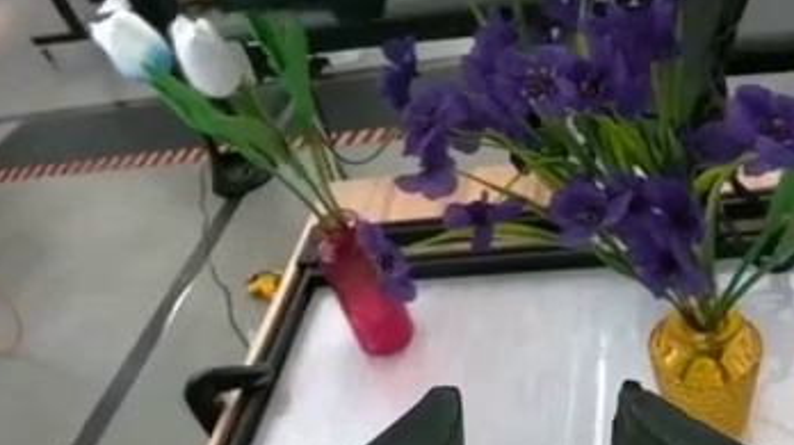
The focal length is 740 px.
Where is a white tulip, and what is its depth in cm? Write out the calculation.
Pixel: (211, 55)
Edge pixels: (189, 82), (222, 38)
Size in the image = √((222 - 189)² + (82 - 38)²) = 55 px
Physical size ≈ 3.1 cm
Distance from the camera = focal length × physical size / size in the image = 740 × 3.1 / 55 = 41.7 cm
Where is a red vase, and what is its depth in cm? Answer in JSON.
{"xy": [379, 318], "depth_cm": 62.8}
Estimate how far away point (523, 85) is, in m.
0.268
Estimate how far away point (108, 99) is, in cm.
340.7
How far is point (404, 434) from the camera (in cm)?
8.7
